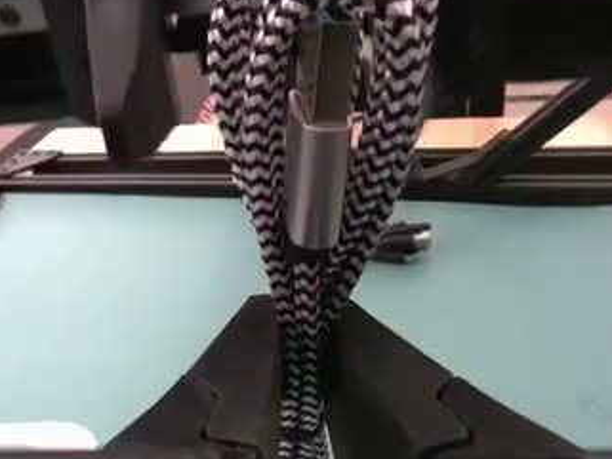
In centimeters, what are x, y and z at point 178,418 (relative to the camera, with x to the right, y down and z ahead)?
(-1.3, 1.9, 6.3)

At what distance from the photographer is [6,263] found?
59.2 centimetres

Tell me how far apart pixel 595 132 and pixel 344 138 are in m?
0.65

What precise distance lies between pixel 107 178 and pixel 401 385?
669mm

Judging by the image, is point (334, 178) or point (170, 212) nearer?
point (334, 178)

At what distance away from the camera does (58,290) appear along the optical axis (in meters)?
0.55

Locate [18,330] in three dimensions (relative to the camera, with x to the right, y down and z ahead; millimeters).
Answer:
(-247, 87, 509)

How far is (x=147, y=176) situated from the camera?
0.68 metres

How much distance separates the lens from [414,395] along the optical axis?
0.07 metres

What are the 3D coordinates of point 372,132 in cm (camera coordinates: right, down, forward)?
(0.8, -1.3, 8.1)

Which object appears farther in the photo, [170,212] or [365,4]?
[170,212]

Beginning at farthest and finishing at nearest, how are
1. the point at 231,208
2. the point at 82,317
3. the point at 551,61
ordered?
1. the point at 231,208
2. the point at 82,317
3. the point at 551,61

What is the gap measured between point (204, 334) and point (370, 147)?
43.0 centimetres

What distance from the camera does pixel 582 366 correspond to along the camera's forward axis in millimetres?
457

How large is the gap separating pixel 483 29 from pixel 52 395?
1.353 feet

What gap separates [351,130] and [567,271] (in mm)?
510

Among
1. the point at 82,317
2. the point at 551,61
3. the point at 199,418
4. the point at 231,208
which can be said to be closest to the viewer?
the point at 199,418

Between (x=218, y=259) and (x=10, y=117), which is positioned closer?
(x=10, y=117)

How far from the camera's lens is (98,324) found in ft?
1.67

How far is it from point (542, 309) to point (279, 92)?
1.554 feet

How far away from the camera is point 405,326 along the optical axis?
488mm

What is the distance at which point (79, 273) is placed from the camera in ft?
1.87

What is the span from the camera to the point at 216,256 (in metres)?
0.58
